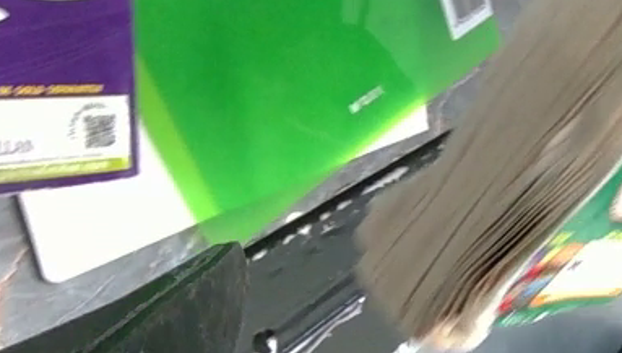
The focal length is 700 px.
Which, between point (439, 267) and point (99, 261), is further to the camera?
point (99, 261)

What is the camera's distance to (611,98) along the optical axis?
14.5cm

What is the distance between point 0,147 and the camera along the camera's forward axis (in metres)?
0.259

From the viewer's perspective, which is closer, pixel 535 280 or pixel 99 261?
pixel 535 280

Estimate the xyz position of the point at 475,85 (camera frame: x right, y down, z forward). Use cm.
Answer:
(12.3, -6.8, 51.2)

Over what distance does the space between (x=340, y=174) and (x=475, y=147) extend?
0.247 metres

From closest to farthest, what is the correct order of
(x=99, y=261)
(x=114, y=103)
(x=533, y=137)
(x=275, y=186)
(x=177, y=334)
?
(x=177, y=334)
(x=533, y=137)
(x=114, y=103)
(x=99, y=261)
(x=275, y=186)

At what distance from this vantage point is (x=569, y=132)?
0.150 meters

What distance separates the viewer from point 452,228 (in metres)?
0.173

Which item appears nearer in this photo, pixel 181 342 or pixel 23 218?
pixel 181 342

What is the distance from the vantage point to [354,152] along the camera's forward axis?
1.296ft

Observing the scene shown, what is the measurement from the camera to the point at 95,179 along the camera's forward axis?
0.927ft

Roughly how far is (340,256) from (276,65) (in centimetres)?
12.5

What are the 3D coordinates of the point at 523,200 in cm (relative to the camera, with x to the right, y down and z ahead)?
(4.9, 0.6, 15.7)

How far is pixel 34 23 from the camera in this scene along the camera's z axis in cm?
26.1

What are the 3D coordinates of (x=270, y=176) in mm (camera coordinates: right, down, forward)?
(-18, 0, 364)

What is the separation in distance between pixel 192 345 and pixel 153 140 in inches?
8.08

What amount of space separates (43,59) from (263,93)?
11.3 cm

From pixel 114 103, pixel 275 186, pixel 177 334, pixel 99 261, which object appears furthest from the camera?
pixel 275 186

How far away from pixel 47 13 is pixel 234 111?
0.101 meters

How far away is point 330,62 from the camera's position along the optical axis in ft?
1.237

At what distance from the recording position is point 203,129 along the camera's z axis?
0.336 metres

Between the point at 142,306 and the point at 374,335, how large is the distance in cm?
34.9
